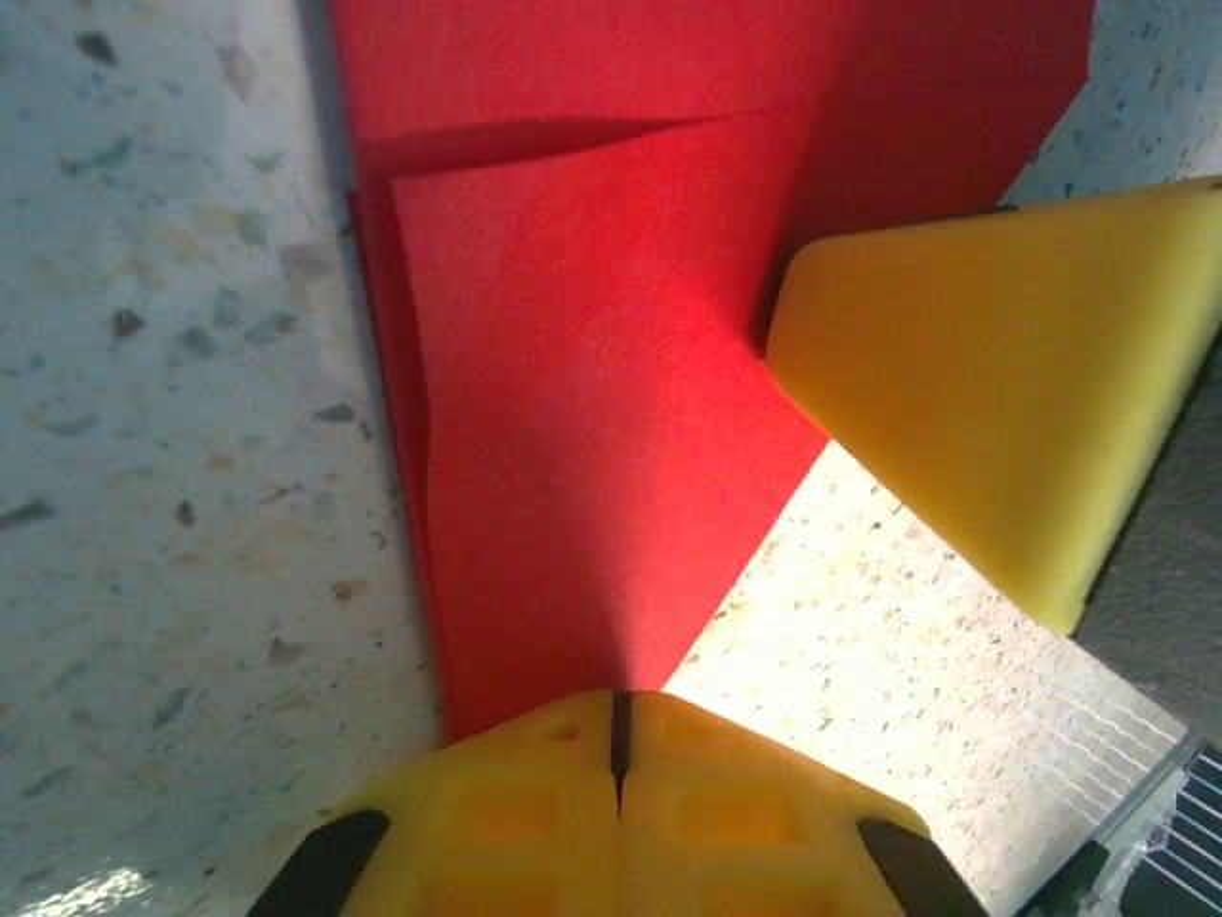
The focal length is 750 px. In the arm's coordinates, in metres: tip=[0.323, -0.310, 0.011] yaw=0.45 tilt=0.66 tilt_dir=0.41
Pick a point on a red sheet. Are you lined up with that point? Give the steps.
Red sheet: at (600, 447)
Spot straight below the gripper: (610, 719)
Offset right in the image ≈ -0.002 m
Offset up in the image ≈ 0.040 m
Image right, in the arm's axes = (cos(yaw), sin(yaw)) = (cos(0.45), sin(0.45)) = (0.900, 0.435)
Image up, in the arm's axes = (-sin(yaw), cos(yaw)) = (-0.435, 0.900)
Move = offset right × image right + offset up × image up = -0.002 × (0.900, 0.435) + 0.040 × (-0.435, 0.900) = (-0.019, 0.035) m
New position = tip + move = (0.323, -0.310) + (-0.019, 0.035) = (0.304, -0.275) m
Length of the move = √((-0.019)² + 0.035²) = 0.040 m
Lined up (within 0.02 m)? 0.040 ≥ 0.02, so no
